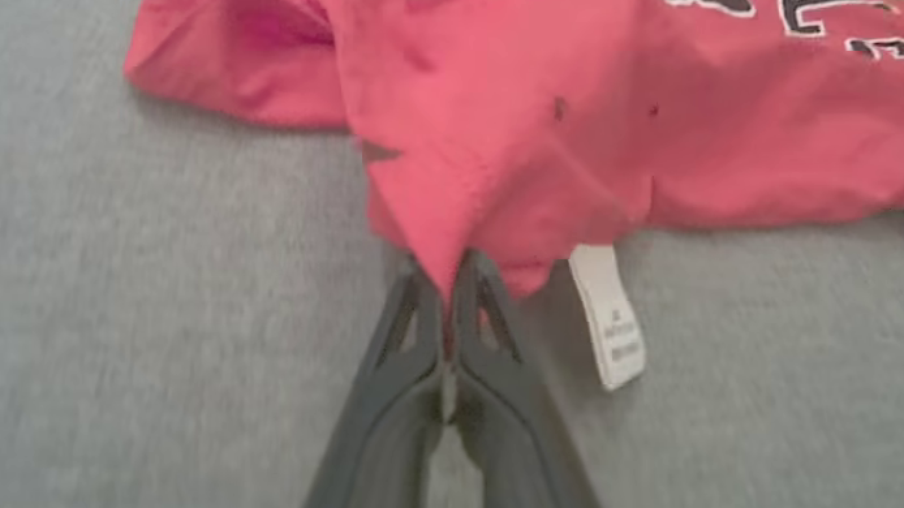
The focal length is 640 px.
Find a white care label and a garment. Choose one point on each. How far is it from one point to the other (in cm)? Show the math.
White care label: pixel (607, 318), depth ~ 13.9 cm
Garment: pixel (601, 95), depth ~ 14.6 cm
Offset in the image plane ~ 5.0 cm
Depth offset = 14.6 - 13.9 = 0.7 cm
Distance = sqrt(offset in the image plane**2 + depth offset**2) = sqrt(5.0**2 + 0.7**2) = 5.0 cm
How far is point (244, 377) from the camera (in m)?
0.129
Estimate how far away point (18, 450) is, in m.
0.112
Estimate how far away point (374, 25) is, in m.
0.157
